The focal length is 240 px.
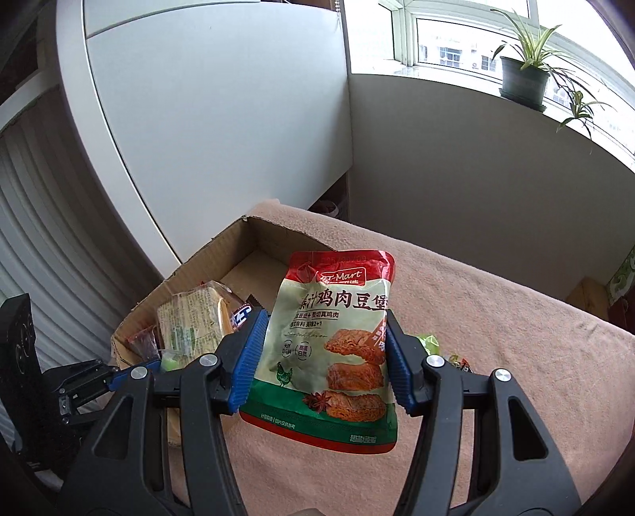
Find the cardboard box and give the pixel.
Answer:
[254,238]

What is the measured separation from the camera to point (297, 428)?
0.270ft

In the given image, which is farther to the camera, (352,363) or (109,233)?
(109,233)

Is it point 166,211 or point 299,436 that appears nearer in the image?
point 299,436

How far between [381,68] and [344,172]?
19.57 inches

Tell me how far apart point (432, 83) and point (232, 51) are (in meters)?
0.482

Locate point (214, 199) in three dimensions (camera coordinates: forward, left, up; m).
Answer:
(0.372, 0.173, 0.085)

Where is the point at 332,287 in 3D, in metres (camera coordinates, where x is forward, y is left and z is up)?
(0.115, -0.007, -0.018)

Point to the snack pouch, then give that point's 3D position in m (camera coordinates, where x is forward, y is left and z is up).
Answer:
[337, 350], at (0.095, -0.008, -0.041)

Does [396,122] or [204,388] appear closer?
[204,388]

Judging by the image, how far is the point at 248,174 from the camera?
0.422 meters

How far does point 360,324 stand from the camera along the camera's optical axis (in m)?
0.100

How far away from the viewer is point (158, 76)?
202 millimetres

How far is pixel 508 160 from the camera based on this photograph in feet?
1.549

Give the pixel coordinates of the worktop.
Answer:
(559,387)

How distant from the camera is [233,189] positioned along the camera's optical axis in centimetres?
40.3

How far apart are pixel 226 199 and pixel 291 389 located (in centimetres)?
36.8

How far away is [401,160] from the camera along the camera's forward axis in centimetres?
67.0

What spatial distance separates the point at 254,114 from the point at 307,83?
0.179 m

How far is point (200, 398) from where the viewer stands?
5.8 centimetres
